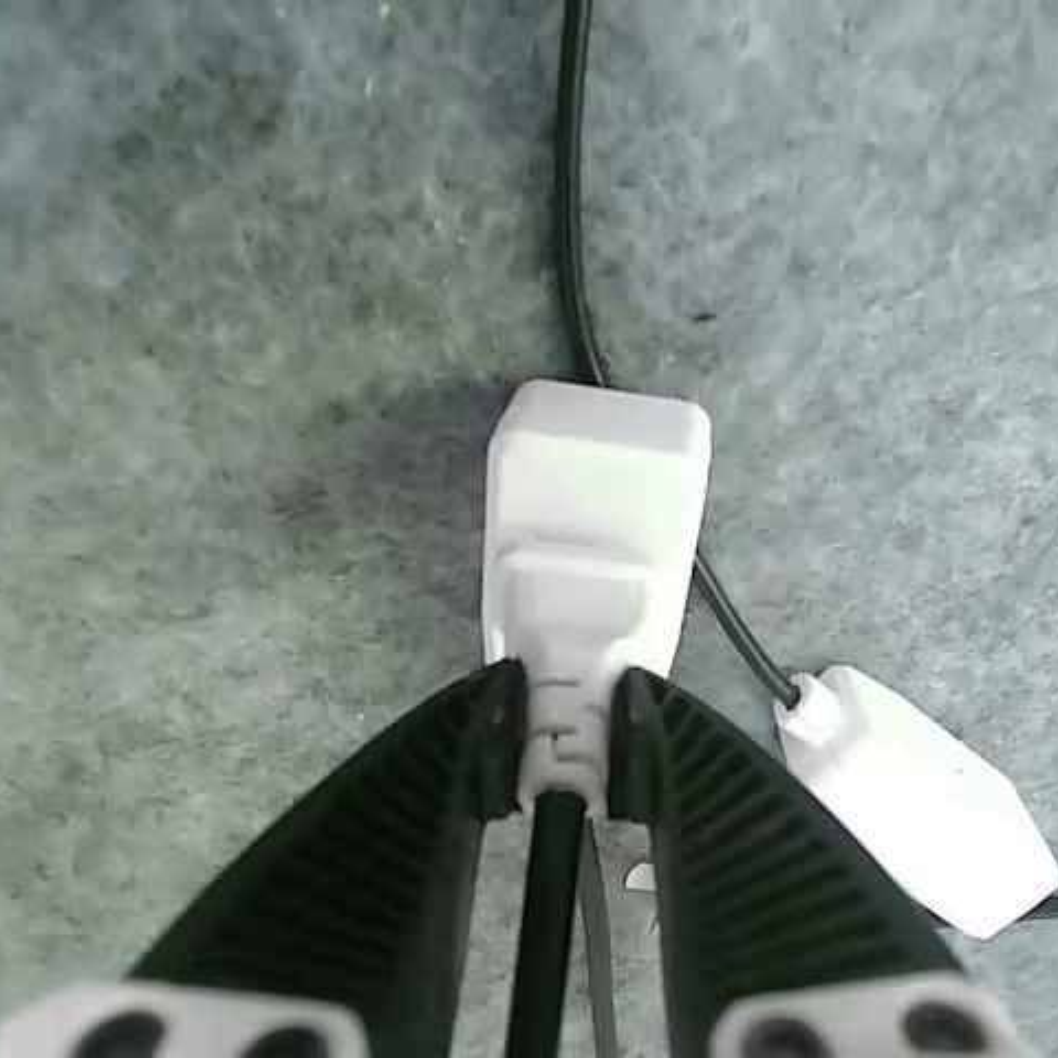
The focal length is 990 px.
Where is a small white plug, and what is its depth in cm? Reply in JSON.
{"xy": [931, 810], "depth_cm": 17.0}
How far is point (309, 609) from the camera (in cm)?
16.0
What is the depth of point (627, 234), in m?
0.139
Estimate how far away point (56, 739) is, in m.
0.165
